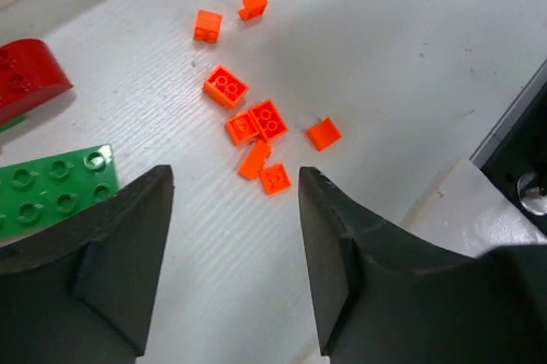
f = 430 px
In the photo, the green brick near column 22, row 198 is found to the left of the gripper.
For the fingertips to be even with the green brick near column 22, row 198, the arm must advance 14 mm.
